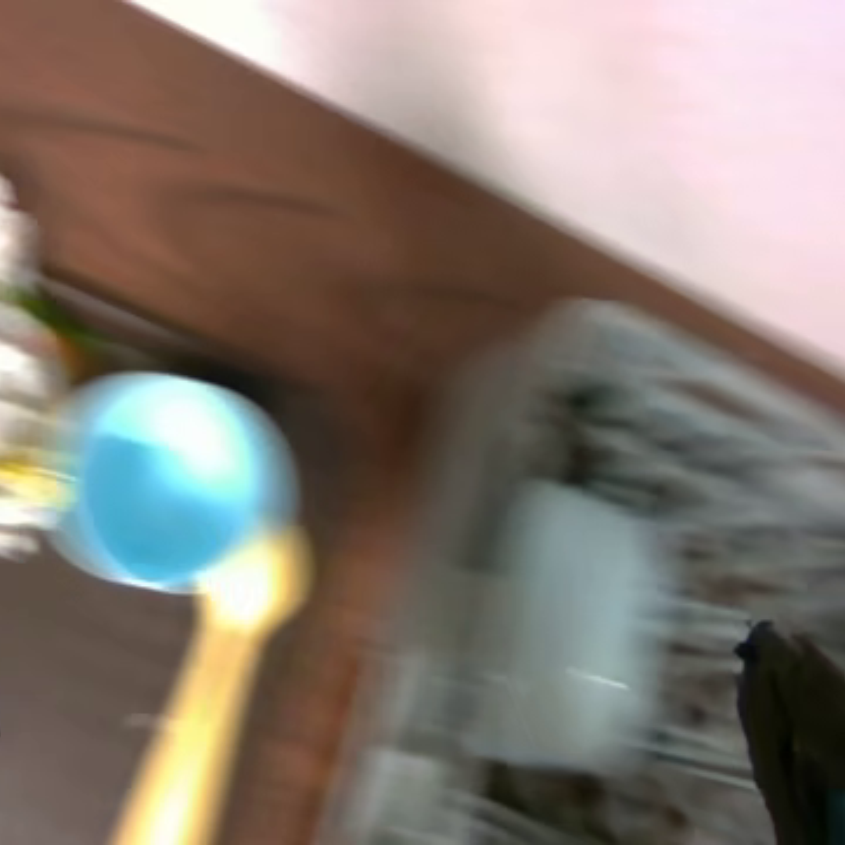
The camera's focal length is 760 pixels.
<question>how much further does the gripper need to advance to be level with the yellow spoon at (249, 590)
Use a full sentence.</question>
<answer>The forward offset of the yellow spoon at (249, 590) from the gripper's fingertips along the approach axis is 8.3 in.</answer>
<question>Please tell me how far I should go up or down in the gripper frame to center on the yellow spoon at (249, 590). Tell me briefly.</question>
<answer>It's 5.7 in down.</answer>
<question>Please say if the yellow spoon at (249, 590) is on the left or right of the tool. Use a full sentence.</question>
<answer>In the photo, the yellow spoon at (249, 590) is found to the left of the gripper.</answer>
